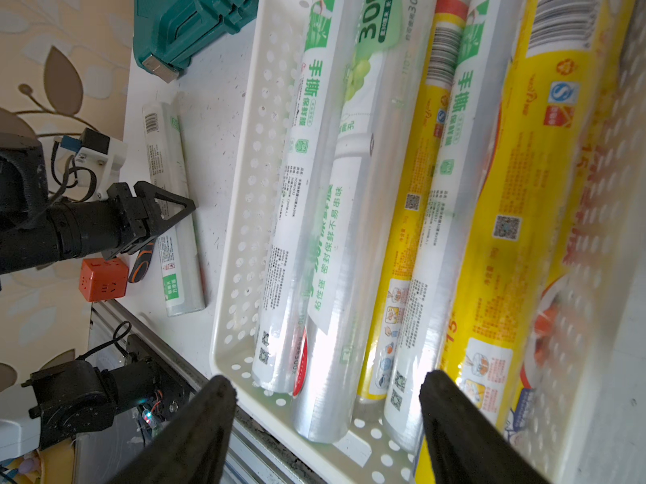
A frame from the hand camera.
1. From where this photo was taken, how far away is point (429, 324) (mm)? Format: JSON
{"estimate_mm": 189}
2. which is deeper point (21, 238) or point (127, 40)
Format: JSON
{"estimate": "point (127, 40)"}
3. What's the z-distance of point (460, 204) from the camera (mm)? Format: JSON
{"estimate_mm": 178}
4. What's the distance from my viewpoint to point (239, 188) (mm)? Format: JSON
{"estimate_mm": 248}
